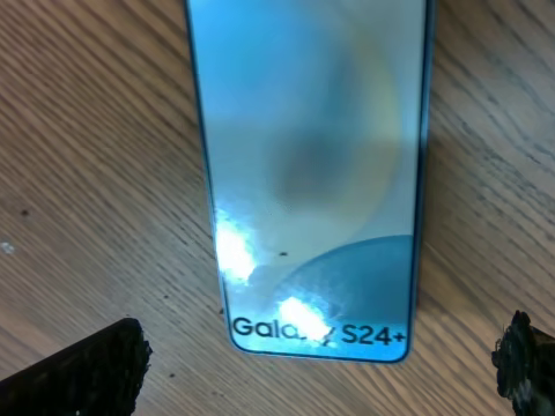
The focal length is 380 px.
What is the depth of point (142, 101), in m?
0.135
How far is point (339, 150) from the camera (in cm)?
12.3
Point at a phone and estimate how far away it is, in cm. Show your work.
Location: (311, 173)
Edge pixels: (207, 182), (422, 182)
Span in pixels = 422 − 207 = 215 px
True span ≈ 7.4 cm
Depth = focal length × true span ÷ span in pixels = 380 × 7.4 ÷ 215 = 13.1 cm
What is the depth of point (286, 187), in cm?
13.0
